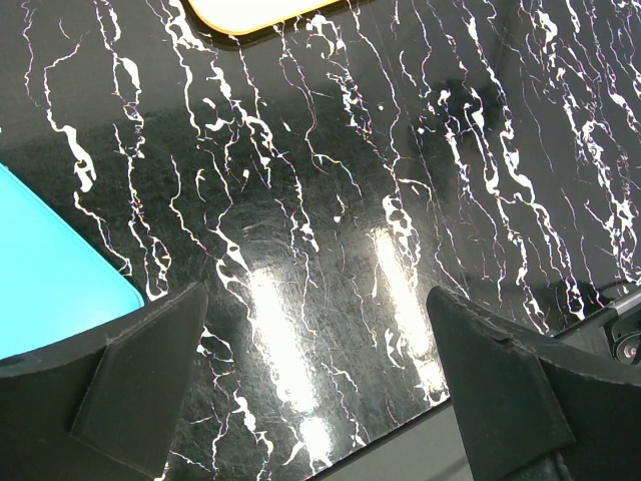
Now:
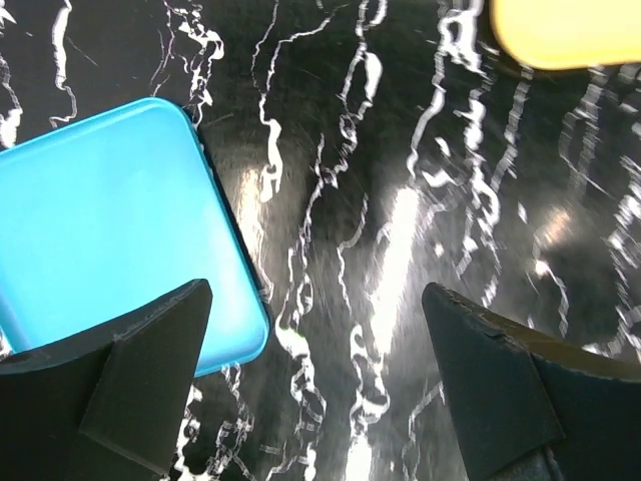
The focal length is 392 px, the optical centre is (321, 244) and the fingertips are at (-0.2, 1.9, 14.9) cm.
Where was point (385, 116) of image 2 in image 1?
[156, 96]
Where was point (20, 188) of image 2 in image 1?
out of view
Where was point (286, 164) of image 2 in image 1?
[94, 155]
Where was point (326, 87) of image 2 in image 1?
[100, 90]
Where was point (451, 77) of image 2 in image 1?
[189, 58]
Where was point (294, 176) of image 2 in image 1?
[105, 162]
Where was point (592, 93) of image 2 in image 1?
[283, 43]
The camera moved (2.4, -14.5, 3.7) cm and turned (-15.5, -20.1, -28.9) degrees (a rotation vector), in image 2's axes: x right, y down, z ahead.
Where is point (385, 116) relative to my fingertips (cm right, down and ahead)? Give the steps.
In image 1: (156, 96)
Lens distortion: small
Without the rotation = (156, 96) rotated by (15.5, 20.1, 28.9) degrees = (412, -65)
Shift in y = -65 - 116 = -181 px
Pixels from centre = -65 - 244 = -309 px
Depth = (focal length × move down - pixels from centre × move ahead) / shift = (392 × (-14.5) - (-309) × 3.7) / (-181) = (-5684 - (-1143.3)) / (-181) = -4540.7 / (-181) = 25.1 cm
Right of the camera = (x - centre x) × depth / focal length = (385 - 321) × 25.1 / 392 = 4.1 cm
Down from the camera = (y - centre y) × depth / focal length = (116 - 244) × 25.1 / 392 = -8.2 cm
Offset = (right, down, depth) - fingertips = (4.1, -8.2, 25.1) - (-0.2, 1.9, 14.9) = (4.3, -10.1, 10.2) cm
Would the fingertips close on that exact spot? no
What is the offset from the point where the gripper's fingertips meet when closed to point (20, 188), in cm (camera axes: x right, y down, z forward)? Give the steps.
In image 1: out of view, so can't triangulate
Depth by eye ≈ 26.3 cm
Right of the camera ≈ -20.5 cm
Down from the camera ≈ -3.8 cm
Offset = (right, down, depth) - fingertips = (-20.5, -3.8, 26.3) - (-0.2, 1.9, 14.9) = (-20.3, -5.7, 11.4) cm
Would the fingertips close on that exact spot? no
